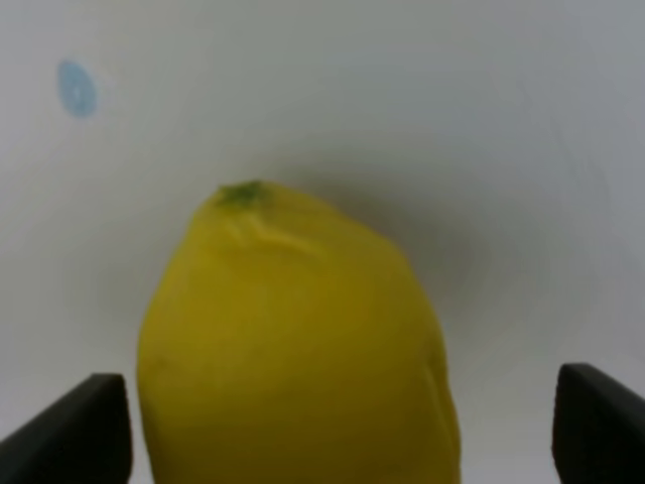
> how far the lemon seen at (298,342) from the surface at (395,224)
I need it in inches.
roughly 2.4 inches
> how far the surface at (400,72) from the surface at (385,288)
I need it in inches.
roughly 2.4 inches
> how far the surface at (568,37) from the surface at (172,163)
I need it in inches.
roughly 3.9 inches
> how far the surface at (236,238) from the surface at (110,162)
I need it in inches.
roughly 2.0 inches
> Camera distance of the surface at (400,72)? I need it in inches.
roughly 5.7 inches
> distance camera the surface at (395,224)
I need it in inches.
roughly 6.1 inches
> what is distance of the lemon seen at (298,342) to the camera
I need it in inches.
roughly 4.0 inches
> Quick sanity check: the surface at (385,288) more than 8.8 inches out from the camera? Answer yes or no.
no
